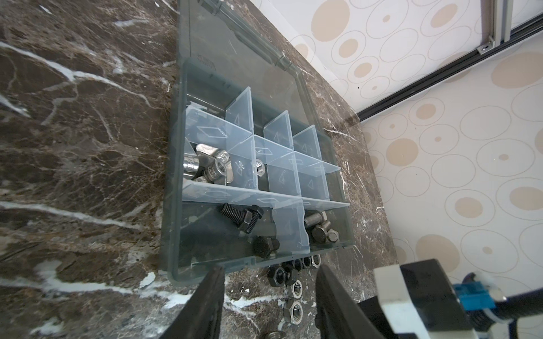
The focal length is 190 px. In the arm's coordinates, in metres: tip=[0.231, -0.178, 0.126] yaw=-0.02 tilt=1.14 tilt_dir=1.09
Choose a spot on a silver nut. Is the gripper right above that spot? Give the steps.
Silver nut: pixel (293, 311)
Going straight down, the gripper lands at: (198, 278)
Offset right in the image ≈ 0.154 m
Offset up in the image ≈ -0.036 m
Image right, in the arm's axes = (cos(yaw), sin(yaw)) = (cos(-0.02), sin(-0.02)) = (1.000, -0.020)
Image up, in the arm's axes = (-sin(yaw), cos(yaw)) = (0.020, 1.000)
Move = offset right × image right + offset up × image up = 0.154 × (1.000, -0.020) + (-0.036) × (0.020, 1.000) = (0.153, -0.039) m
Target = tip + move = (0.231, -0.178) + (0.153, -0.039) = (0.384, -0.217) m
Distance to move = √(0.153² + (-0.039)²) = 0.158 m
Lined up (within 0.02 m)? 0.158 ≥ 0.02, so no
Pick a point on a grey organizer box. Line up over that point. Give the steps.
Grey organizer box: pixel (291, 188)
Going straight down, the gripper lands at: (198, 278)
Offset right in the image ≈ 0.114 m
Offset up in the image ≈ 0.098 m
Image right, in the arm's axes = (cos(yaw), sin(yaw)) = (cos(-0.02), sin(-0.02)) = (1.000, -0.020)
Image up, in the arm's axes = (-sin(yaw), cos(yaw)) = (0.020, 1.000)
Move = offset right × image right + offset up × image up = 0.114 × (1.000, -0.020) + 0.098 × (0.020, 1.000) = (0.116, 0.096) m
Target = tip + move = (0.231, -0.178) + (0.116, 0.096) = (0.347, -0.082) m
Distance to move = √(0.116² + 0.096²) = 0.151 m
Lined up already (within 0.02 m)? 0.151 ≥ 0.02, so no
